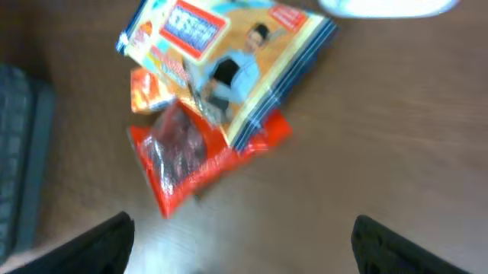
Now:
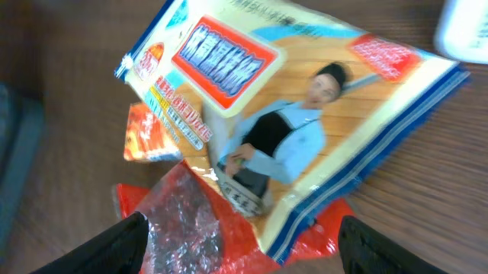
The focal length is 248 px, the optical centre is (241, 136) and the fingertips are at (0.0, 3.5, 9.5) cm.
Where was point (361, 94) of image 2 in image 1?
[276, 41]
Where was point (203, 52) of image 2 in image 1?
[180, 25]
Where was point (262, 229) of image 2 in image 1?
[227, 131]
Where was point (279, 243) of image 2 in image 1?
[239, 139]
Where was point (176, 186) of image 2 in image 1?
[172, 119]
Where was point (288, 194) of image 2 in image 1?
[241, 109]
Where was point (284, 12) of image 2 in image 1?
out of view
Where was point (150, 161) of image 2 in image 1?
[152, 111]
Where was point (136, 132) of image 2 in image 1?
[139, 89]
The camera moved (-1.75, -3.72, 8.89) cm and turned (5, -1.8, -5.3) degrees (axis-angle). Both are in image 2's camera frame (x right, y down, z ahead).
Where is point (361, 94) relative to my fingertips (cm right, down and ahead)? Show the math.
Same point in image 1: (276, 41)
Lens distortion: small
Without the rotation = (276, 41) rotated by (-5, 1.8, 5.3) degrees = (290, 68)
Parallax in x = 290 - 361 = -71 px
Pixels from centre = 290 - 241 = 49 px
Depth = (focal length * move right - pixels from centre * move ahead) / parallax = (248 * (-1.75) - 49 * 8.89) / (-71) = (-434 - 435.61) / (-71) = -869.61 / (-71) = 12.2 cm
Right of the camera = (x - centre x) * depth / focal length = (361 - 241) * 12.2 / 248 = 5.9 cm
Down from the camera = (y - centre y) * depth / focal length = (94 - 136) * 12.2 / 248 = -2.1 cm
Offset = (right, down, depth) - fingertips = (5.9, -2.1, 12.2) - (0.0, 3.5, 9.5) = (5.9, -5.6, 2.7) cm
Between the fingers? no
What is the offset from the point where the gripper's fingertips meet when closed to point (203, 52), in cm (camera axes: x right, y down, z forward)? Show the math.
Same point in image 1: (180, 25)
Lens distortion: small
Without the rotation = (180, 25) rotated by (-5, 1.8, 5.3) degrees = (199, 46)
Parallax in y = 46 - 52 = -6 px, too small to triangulate
Depth by eye ≈ 17.3 cm
Right of the camera = (x - centre x) * depth / focal length = (203 - 241) * 17.3 / 248 = -2.7 cm
Down from the camera = (y - centre y) * depth / focal length = (52 - 136) * 17.3 / 248 = -5.9 cm
Offset = (right, down, depth) - fingertips = (-2.7, -5.9, 17.3) - (0.0, 3.5, 9.5) = (-2.7, -9.4, 7.8) cm
Between the fingers? no
